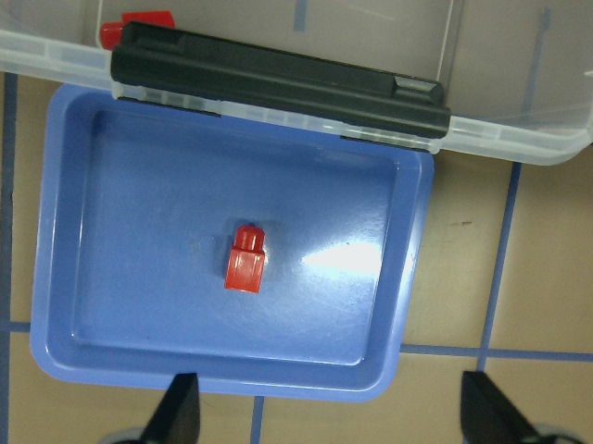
Quick one: depth of the tray at x=56, y=232 (millimetres)?

358

Under 600 mm from the camera, the surface at x=40, y=307? Return a boolean.

True

what depth is the surface at x=235, y=217 at
(in millimetres)

400

In three-dimensional space, how far apart are the surface at x=200, y=242 and the tray at x=56, y=232 (millimetres)?

119

